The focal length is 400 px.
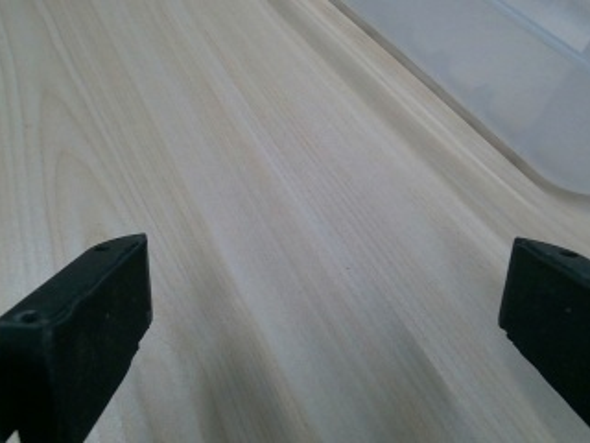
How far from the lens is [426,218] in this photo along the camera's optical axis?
0.148m

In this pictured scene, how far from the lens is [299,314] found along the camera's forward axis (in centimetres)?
12.8

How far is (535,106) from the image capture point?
0.137m

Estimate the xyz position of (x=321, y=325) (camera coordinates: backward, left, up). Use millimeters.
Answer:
(-126, -8, -33)

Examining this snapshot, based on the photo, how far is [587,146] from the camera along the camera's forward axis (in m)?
0.130

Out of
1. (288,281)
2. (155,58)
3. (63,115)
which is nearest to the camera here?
(288,281)

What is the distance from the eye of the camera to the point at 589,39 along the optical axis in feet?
0.675

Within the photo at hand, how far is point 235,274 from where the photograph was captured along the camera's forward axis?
0.442 feet

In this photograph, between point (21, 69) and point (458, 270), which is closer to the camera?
point (458, 270)

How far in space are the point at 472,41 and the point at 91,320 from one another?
0.151 meters

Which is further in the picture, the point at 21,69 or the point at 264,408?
the point at 21,69

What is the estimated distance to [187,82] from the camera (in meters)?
0.185

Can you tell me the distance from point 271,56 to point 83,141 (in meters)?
0.095

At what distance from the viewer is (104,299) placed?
69mm

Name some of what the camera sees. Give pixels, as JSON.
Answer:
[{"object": "clear plastic container", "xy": [559, 102]}]

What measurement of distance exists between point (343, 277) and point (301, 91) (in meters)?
0.093

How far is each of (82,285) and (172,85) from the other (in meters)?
0.140

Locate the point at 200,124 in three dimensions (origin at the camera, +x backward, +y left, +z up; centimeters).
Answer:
(-17.1, 4.1, 4.1)
